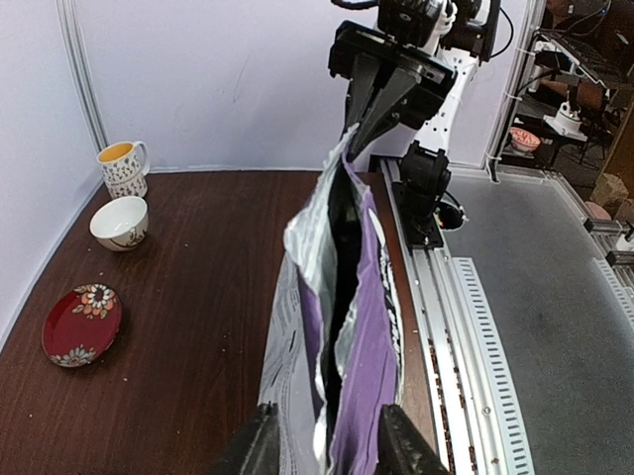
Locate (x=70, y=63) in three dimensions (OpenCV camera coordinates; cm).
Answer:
(-59.6, -43.0, 53.8)

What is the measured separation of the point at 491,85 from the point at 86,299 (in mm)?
935

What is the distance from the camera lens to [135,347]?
0.42 meters

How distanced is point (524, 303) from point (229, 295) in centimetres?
48.9

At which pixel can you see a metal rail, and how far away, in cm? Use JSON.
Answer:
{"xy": [475, 327], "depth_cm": 46.5}

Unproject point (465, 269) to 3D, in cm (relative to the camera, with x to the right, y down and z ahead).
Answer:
(24.4, 3.9, 54.9)

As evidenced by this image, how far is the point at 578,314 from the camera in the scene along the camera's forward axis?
47.6 centimetres

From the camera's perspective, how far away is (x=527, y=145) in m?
0.86

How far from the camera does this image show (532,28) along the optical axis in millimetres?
513

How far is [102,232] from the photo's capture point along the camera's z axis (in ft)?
1.69

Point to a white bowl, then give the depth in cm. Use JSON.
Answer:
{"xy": [119, 222], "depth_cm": 55.7}

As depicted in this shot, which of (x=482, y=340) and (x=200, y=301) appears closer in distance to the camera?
(x=482, y=340)

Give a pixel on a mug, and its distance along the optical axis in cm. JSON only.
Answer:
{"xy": [121, 158], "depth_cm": 56.6}

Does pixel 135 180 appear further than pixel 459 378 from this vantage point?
Yes

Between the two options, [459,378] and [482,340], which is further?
[482,340]

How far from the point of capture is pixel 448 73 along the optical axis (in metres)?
0.22

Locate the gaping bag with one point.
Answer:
(371, 327)

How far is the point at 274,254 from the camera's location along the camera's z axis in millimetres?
560

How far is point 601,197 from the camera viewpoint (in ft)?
6.67

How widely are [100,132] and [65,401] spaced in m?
0.66

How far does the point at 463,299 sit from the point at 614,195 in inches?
98.11
